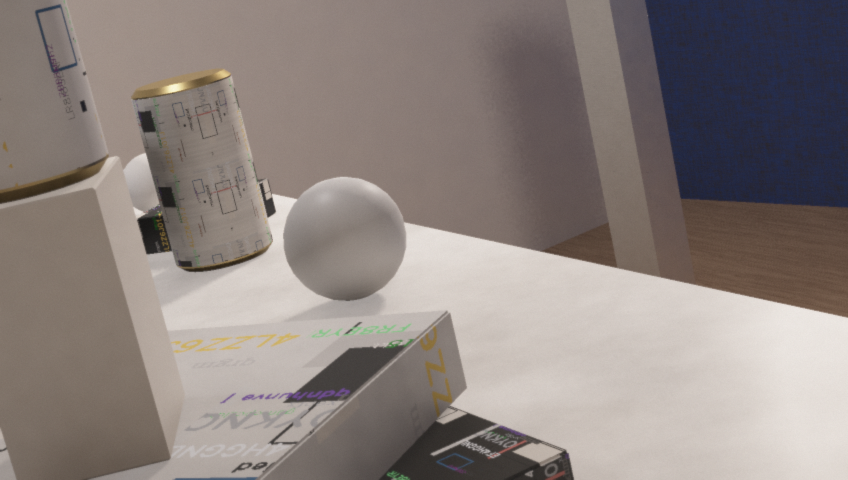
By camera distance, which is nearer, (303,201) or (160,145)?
(303,201)

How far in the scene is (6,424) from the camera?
1.435 ft

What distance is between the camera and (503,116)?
424.4 cm

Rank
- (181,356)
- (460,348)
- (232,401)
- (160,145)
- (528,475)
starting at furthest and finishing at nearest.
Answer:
(160,145), (460,348), (181,356), (232,401), (528,475)

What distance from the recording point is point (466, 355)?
62.0cm

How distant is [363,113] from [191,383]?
11.301 ft

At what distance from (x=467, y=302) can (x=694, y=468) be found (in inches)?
10.03

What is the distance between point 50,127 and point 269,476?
127mm

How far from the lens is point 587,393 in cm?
54.4

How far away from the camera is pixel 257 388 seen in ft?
1.631

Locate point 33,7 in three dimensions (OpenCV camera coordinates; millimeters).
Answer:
(-120, -71, 424)

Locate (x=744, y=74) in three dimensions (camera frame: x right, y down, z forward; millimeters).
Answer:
(984, -508, 4239)

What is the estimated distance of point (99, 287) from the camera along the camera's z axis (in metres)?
0.431

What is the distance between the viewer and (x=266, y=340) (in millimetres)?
554

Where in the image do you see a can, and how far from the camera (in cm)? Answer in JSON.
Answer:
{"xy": [202, 170], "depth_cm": 87.4}

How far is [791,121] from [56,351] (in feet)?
12.905

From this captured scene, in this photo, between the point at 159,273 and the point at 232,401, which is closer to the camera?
the point at 232,401

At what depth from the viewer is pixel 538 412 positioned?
0.536 m
